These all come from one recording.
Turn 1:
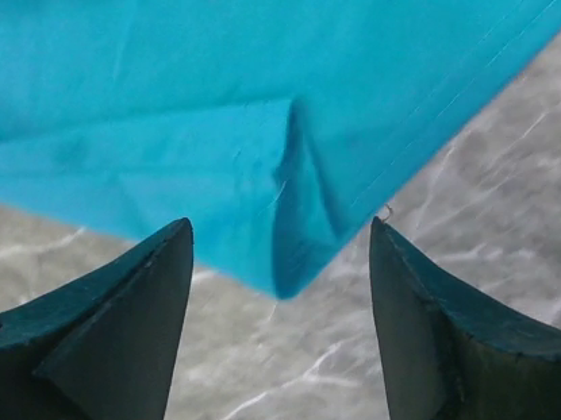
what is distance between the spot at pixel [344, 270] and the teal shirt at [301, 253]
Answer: ~0.034 m
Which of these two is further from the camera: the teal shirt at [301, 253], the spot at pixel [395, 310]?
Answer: the teal shirt at [301, 253]
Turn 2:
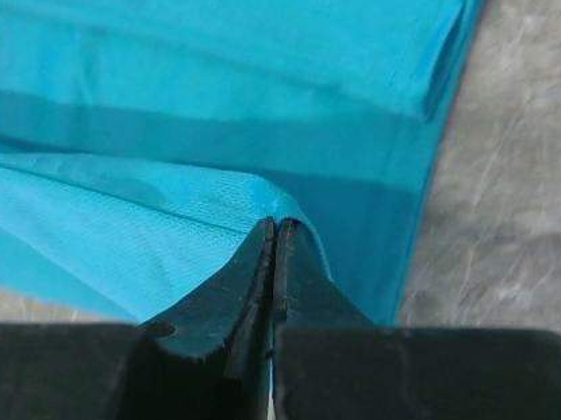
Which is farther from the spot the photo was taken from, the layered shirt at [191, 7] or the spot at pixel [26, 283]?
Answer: the spot at pixel [26, 283]
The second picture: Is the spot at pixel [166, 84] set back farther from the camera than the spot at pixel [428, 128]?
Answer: yes
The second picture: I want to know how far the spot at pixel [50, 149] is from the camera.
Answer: ~0.266 m
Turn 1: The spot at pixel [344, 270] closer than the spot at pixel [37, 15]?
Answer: no
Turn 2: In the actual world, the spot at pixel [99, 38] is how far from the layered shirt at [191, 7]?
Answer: ~0.051 m
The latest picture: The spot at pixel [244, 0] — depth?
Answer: ~0.223 m
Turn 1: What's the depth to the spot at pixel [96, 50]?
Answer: ~0.203 m
